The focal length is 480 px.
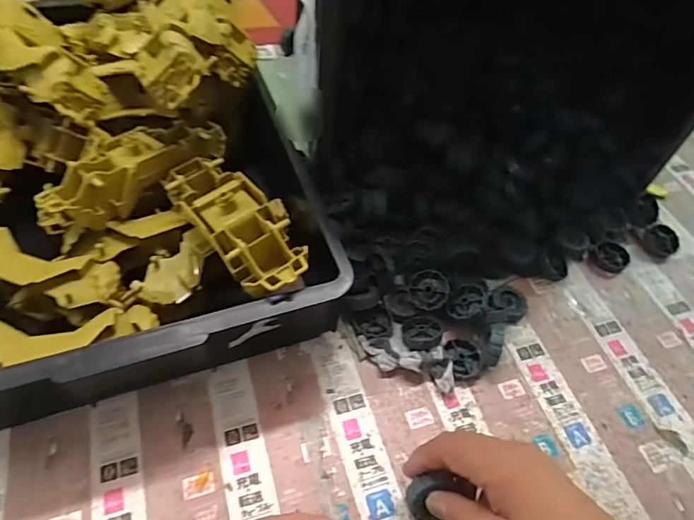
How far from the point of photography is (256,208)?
0.40m

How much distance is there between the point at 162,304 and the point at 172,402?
0.08 m

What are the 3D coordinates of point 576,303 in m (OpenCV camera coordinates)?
(0.245, 0.046, 0.513)

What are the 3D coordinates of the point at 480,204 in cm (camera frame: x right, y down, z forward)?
(15.0, -6.2, 53.8)

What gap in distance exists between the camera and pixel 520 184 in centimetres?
53.2

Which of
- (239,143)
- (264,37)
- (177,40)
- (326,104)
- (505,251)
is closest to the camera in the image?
(177,40)

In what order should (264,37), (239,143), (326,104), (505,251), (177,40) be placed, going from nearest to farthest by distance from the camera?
(177,40) < (326,104) < (505,251) < (239,143) < (264,37)

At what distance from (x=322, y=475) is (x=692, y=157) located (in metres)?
0.66

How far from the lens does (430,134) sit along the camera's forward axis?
0.56 metres

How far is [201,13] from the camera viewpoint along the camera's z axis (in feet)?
1.50

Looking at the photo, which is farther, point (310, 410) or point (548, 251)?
point (548, 251)

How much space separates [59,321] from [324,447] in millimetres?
269

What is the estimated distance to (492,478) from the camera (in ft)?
1.02

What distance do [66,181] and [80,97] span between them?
7.8 centimetres

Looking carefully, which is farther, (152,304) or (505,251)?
(505,251)

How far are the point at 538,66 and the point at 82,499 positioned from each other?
0.60 meters

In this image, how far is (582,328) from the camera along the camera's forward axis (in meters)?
0.49

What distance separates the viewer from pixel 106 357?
1.081ft

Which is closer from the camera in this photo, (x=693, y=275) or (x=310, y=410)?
(x=310, y=410)

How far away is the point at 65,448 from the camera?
0.38 meters

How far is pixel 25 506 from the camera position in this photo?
13.99 inches

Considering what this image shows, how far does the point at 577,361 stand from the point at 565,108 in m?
0.28

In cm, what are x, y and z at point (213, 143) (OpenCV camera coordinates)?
(-13.6, -11.9, 48.8)
